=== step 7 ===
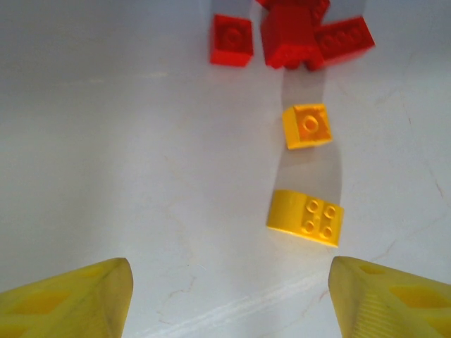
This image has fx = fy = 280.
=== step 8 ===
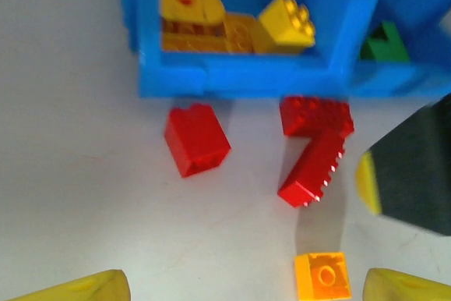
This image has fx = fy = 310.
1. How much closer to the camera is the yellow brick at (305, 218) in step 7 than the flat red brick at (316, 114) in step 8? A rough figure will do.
6 centimeters.
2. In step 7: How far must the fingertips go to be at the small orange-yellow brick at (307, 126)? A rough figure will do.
Roughly 16 centimeters.
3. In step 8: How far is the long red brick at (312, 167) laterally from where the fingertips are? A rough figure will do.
5 centimeters to the right.
